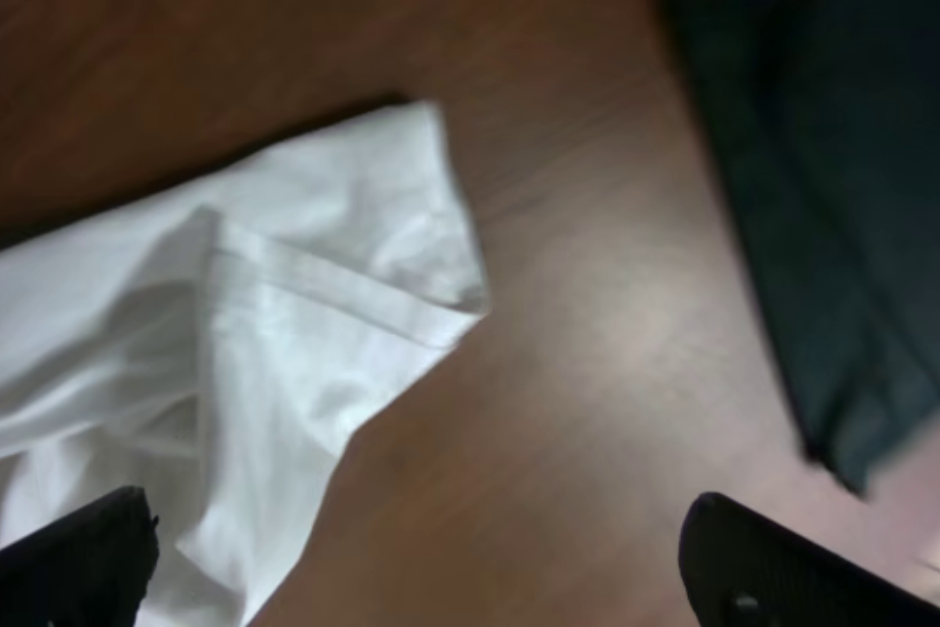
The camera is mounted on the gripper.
how far in front of the tool tip is the dark garment seen at 834,80, along the approach
Use meters. -> 0.218
how far in front of the tool tip is the white cloth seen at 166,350, along the approach
Use meters. -> 0.128
How far left or right of the fingertips is the dark garment seen at 834,80? Use meters. -> right 0.197
Is the white cloth left or right of the robot hand? -> left
